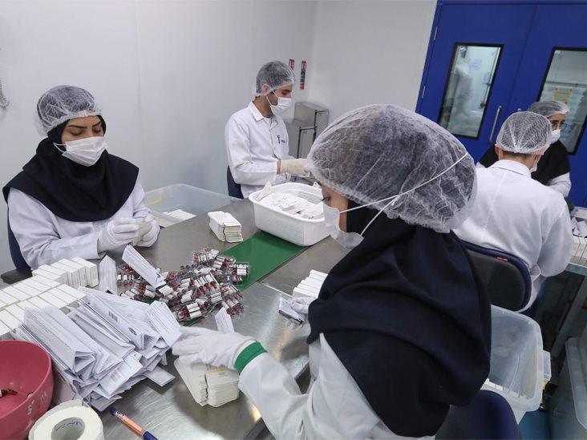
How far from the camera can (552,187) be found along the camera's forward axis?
10.8 ft

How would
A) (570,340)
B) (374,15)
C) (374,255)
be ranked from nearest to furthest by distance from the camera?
(374,255), (570,340), (374,15)

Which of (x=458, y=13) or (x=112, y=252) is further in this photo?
(x=458, y=13)

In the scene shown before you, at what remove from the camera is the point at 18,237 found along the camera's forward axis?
5.48ft

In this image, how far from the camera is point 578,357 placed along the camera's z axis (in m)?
2.49

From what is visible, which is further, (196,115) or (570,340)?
(196,115)

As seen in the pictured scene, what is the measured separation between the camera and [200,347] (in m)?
1.02

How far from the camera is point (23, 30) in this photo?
2.22 meters

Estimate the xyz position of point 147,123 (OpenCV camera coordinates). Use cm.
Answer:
(-133, -89, 325)

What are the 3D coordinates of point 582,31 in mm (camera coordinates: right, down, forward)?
(2986, -1954, 3914)

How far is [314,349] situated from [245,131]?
7.45 ft

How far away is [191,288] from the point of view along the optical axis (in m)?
1.41

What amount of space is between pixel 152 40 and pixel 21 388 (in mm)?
2992

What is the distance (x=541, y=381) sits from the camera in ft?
4.76

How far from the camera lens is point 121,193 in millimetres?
1997

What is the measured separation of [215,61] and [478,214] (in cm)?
303

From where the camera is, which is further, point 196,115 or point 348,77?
point 348,77

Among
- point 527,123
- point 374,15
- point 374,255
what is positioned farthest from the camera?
point 374,15

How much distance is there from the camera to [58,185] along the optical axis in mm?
1746

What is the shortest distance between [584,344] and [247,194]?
8.61ft

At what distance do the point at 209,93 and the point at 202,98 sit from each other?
119mm

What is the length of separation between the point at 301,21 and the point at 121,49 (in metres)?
2.84

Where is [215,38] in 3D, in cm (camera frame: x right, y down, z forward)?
(-80, -185, 366)
